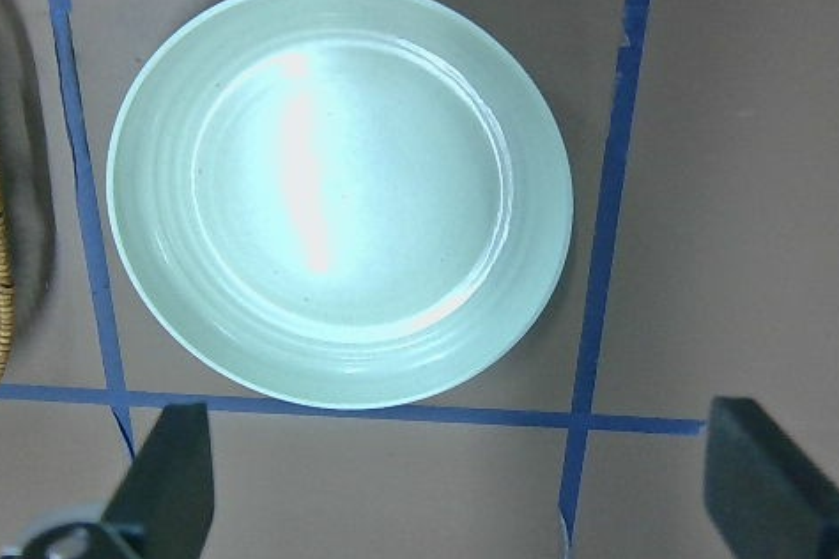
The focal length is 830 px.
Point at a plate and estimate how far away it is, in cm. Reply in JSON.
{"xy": [338, 184], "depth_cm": 36.3}
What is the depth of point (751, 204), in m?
0.36
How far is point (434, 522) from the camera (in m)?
0.45
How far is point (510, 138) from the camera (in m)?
0.34
